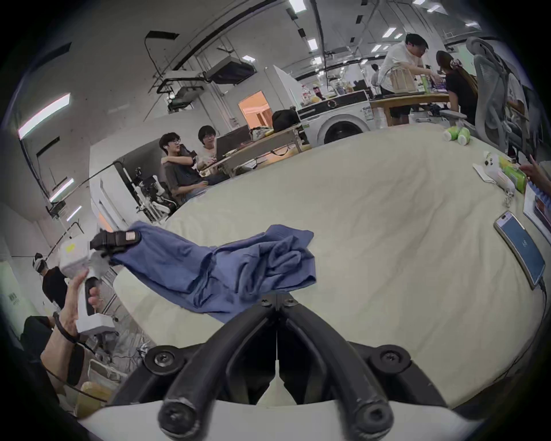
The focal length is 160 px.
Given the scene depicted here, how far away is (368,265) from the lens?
0.650 ft

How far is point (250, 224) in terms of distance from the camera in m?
0.445

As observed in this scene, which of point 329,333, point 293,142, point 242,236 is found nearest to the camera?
point 329,333

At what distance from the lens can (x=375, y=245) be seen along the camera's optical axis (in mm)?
218

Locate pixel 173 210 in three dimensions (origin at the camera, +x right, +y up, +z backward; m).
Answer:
(-1.995, 0.195, -2.805)

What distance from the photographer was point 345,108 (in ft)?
3.198

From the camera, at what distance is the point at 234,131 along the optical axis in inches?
56.81

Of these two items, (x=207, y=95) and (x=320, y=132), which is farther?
(x=207, y=95)

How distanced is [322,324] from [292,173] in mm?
646

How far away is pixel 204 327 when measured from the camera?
0.725 ft

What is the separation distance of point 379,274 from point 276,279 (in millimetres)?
144

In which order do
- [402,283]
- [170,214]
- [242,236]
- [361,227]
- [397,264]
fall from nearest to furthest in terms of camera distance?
[402,283] < [397,264] < [361,227] < [242,236] < [170,214]

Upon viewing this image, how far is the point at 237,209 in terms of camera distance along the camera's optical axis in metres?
0.585

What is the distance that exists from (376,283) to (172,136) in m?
2.016

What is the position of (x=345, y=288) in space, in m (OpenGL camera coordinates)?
(0.091, -0.088, -0.189)

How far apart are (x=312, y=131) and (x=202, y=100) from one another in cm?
611.6

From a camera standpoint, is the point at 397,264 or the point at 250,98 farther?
the point at 250,98

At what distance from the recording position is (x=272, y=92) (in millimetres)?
4731

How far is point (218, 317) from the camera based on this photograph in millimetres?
229

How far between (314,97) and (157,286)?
1582mm

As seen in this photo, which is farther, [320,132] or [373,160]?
[320,132]

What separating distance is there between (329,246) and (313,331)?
20.5 centimetres

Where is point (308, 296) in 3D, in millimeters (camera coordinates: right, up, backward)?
(45, -102, -203)
